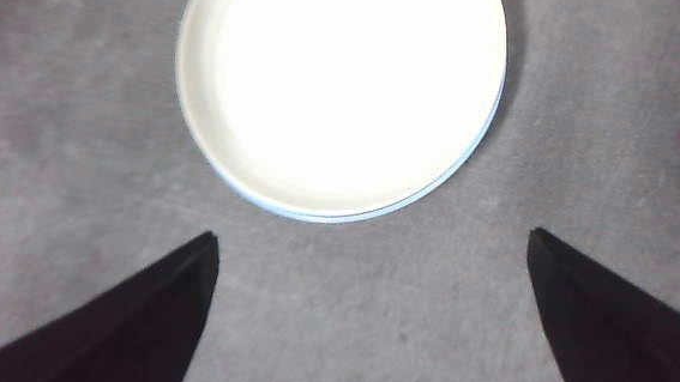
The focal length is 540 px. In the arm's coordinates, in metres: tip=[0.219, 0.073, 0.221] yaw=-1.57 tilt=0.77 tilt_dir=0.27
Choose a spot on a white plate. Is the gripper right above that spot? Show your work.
White plate: at (341, 48)
Spot straight below the gripper: (458, 295)
Offset right in the picture ≈ -0.069 m
Offset up in the picture ≈ 0.154 m
Picture right, in the arm's axes = (cos(yaw), sin(yaw)) = (cos(-1.57), sin(-1.57)) = (0.001, -1.000)
Picture up, in the arm's axes = (-sin(yaw), cos(yaw)) = (1.000, 0.001)
Move = offset right × picture right + offset up × picture up = -0.069 × (0.001, -1.000) + 0.154 × (1.000, 0.001) = (0.154, 0.069) m
Target = tip + move = (0.219, 0.073) + (0.154, 0.069) = (0.373, 0.142) m
Length of the move = √(0.154² + 0.069²) = 0.169 m
Lined up (within 0.02 m)? 0.169 ≥ 0.02, so no
